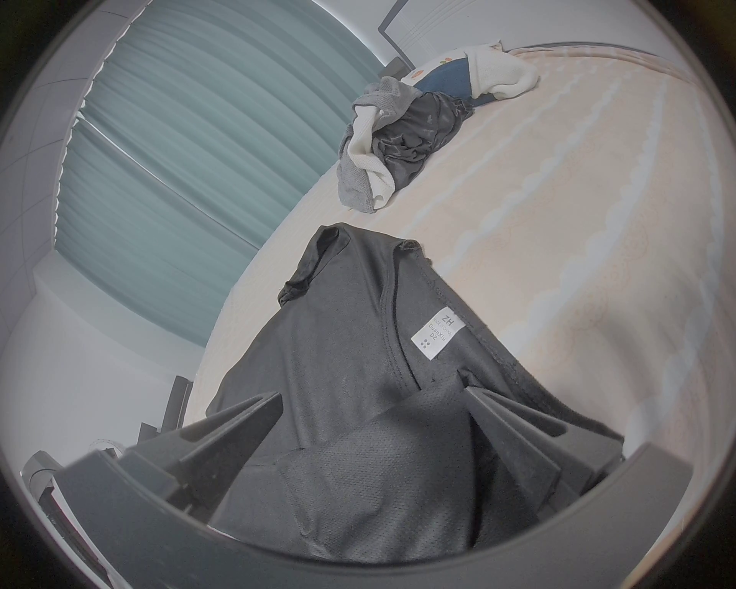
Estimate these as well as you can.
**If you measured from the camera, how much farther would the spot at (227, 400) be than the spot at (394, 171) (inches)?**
approx. 2.4 inches

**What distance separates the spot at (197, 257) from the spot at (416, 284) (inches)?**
approx. 79.1 inches

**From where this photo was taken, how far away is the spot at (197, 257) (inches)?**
approx. 55.2 inches

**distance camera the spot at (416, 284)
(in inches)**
approx. 6.3 inches

